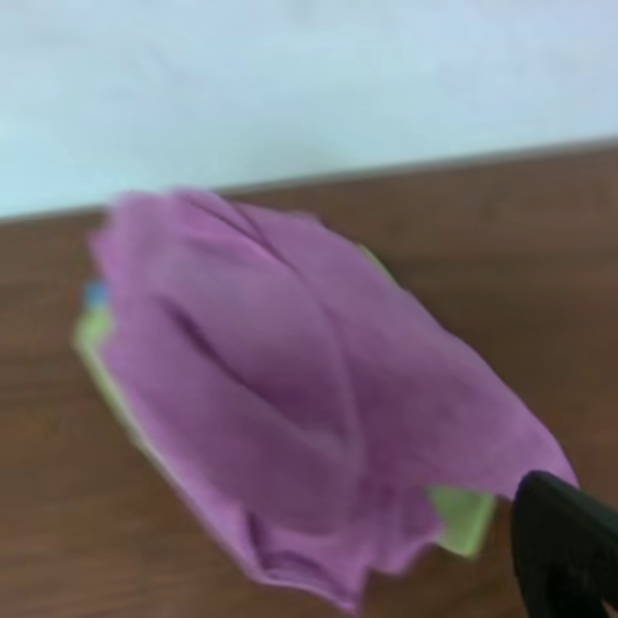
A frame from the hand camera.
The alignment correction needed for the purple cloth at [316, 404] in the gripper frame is 33 mm to the right and 70 mm down.
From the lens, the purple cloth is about 246 mm away.
